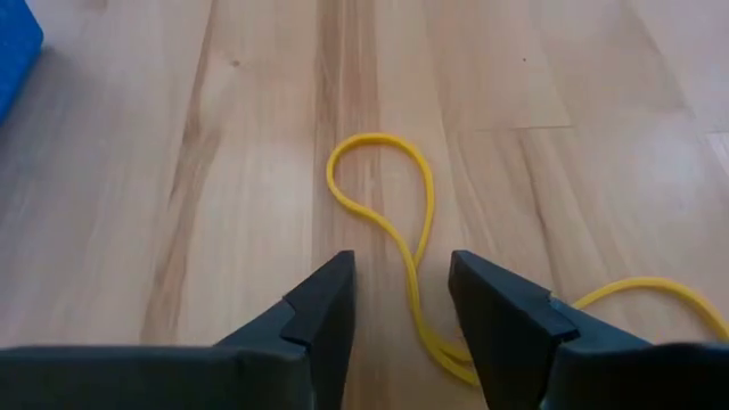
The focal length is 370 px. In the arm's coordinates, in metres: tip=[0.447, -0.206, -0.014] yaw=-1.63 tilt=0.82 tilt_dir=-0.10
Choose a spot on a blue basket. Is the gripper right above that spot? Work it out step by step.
Blue basket: at (21, 34)
Spot straight below the gripper: (399, 277)
Offset right in the picture ≈ -0.140 m
Offset up in the picture ≈ 0.088 m
Picture right, in the arm's axes = (cos(yaw), sin(yaw)) = (cos(-1.63), sin(-1.63)) = (-0.059, -0.998)
Picture up, in the arm's axes = (-sin(yaw), cos(yaw)) = (0.998, -0.059)
Move = offset right × picture right + offset up × picture up = -0.140 × (-0.059, -0.998) + 0.088 × (0.998, -0.059) = (0.096, 0.135) m
Goal = tip + move = (0.447, -0.206) + (0.096, 0.135) = (0.543, -0.071) m
Length of the move = √(0.096² + 0.135²) = 0.166 m
Lined up (within 0.02 m)? 0.166 ≥ 0.02, so no
